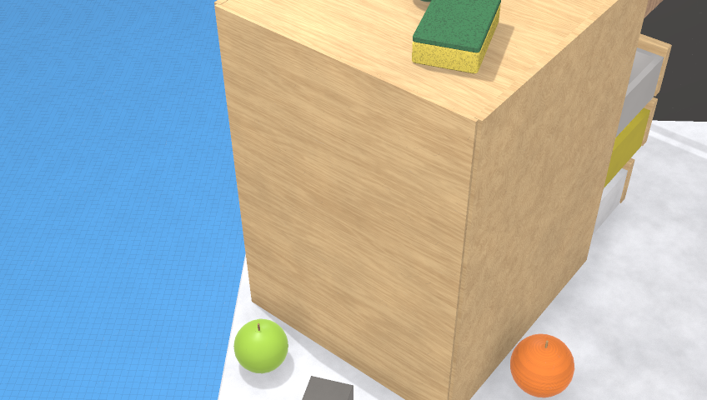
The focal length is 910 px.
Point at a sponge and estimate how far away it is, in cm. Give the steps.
Location: (455, 33)
Edge pixels: (419, 24), (491, 37)
Span in the image = √((491 - 419)² + (37 - 24)²) = 73 px
Actual span ≈ 6.3 cm
Distance from the camera = focal length · actual span / span in the image = 910 · 6.3 / 73 = 78.5 cm
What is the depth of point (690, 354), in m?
1.08
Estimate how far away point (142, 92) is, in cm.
257.4
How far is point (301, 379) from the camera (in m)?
1.06
